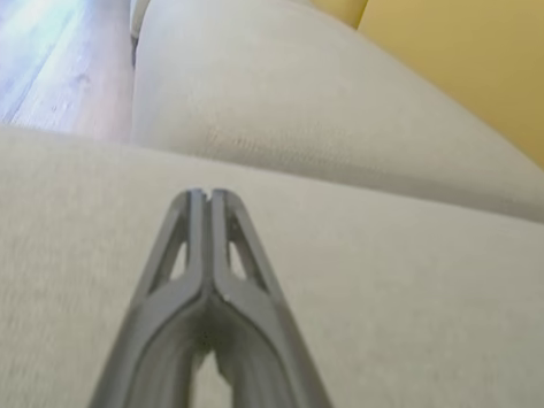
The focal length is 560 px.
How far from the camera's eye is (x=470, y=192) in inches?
27.82

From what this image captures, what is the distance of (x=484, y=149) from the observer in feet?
2.627

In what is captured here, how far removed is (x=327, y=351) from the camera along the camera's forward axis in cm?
27.1

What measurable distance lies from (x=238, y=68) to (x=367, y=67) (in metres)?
0.306

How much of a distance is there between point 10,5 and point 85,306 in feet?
6.737

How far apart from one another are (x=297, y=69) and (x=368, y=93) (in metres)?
0.107

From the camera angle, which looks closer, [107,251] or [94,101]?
[107,251]

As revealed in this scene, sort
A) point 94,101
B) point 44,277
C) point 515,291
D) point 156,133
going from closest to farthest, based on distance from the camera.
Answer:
point 44,277
point 515,291
point 156,133
point 94,101

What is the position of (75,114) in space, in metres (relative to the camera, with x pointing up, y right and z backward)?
(0.216, -0.473, -1.298)

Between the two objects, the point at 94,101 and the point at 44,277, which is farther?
the point at 94,101

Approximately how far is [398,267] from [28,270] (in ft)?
0.720

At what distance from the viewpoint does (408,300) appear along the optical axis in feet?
1.086

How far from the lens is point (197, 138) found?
2.062ft

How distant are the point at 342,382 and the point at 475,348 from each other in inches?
3.68

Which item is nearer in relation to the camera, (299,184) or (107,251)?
(107,251)

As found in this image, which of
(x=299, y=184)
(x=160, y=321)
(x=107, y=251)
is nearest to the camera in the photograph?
(x=160, y=321)

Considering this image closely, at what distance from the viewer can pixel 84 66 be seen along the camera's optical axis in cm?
162.7

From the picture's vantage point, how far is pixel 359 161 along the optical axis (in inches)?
26.03

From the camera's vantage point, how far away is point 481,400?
0.910 feet

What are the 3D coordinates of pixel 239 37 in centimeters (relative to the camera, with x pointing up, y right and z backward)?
(27.9, -5.4, -92.1)

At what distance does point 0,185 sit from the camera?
30.6 centimetres

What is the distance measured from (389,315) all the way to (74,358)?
16.8cm

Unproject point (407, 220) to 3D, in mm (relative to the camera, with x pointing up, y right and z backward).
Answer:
(-11, 101, -443)
